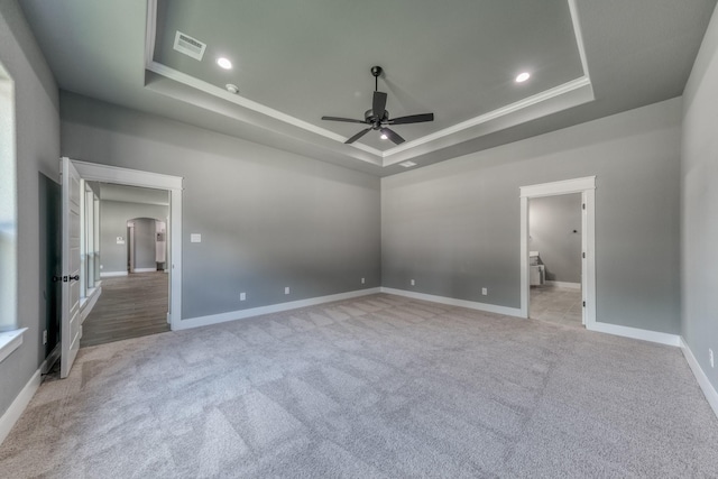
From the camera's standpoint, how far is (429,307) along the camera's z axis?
499 centimetres

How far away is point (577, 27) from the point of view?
2.19m

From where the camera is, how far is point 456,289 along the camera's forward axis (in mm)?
5207

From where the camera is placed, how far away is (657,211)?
328cm

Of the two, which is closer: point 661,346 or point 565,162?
point 661,346

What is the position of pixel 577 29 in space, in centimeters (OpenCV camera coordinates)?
(177, -170, 221)

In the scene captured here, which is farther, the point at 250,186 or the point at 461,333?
the point at 250,186

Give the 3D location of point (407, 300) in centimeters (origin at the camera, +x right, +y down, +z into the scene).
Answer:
(101, 126, 568)

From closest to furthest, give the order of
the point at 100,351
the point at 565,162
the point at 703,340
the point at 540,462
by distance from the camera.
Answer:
the point at 540,462, the point at 703,340, the point at 100,351, the point at 565,162

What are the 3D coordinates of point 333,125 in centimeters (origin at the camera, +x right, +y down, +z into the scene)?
(-40, -181, 432)

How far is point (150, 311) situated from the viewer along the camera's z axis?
4.71 metres

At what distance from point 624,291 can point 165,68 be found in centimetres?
605

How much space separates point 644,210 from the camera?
132 inches

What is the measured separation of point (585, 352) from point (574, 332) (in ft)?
2.46

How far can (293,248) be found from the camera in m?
5.00

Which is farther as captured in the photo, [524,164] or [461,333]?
[524,164]

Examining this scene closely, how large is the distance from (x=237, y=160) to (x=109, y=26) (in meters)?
2.21

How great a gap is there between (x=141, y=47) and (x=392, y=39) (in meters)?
2.19

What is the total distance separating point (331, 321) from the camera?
414cm

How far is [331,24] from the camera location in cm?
235

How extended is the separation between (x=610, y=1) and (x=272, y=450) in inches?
145

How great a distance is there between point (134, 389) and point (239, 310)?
206cm

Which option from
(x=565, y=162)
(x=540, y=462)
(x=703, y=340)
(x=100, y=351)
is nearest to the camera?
(x=540, y=462)
